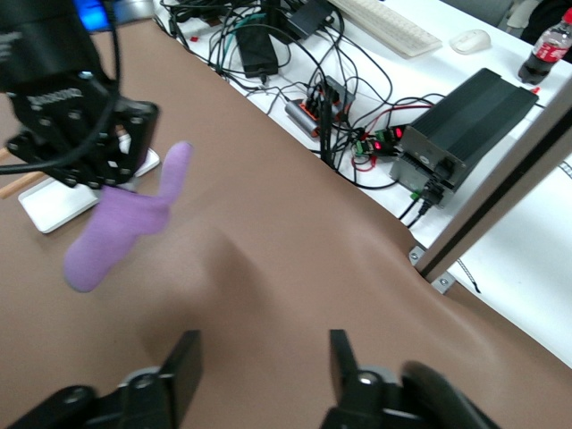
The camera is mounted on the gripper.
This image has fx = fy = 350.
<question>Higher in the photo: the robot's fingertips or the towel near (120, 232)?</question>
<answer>The towel near (120, 232) is higher in the photo.</answer>
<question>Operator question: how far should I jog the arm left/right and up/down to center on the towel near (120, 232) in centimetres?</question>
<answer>That's 14.7 cm to the left and 2.5 cm up.</answer>
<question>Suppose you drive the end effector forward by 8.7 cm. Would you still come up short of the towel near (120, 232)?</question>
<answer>Yep</answer>
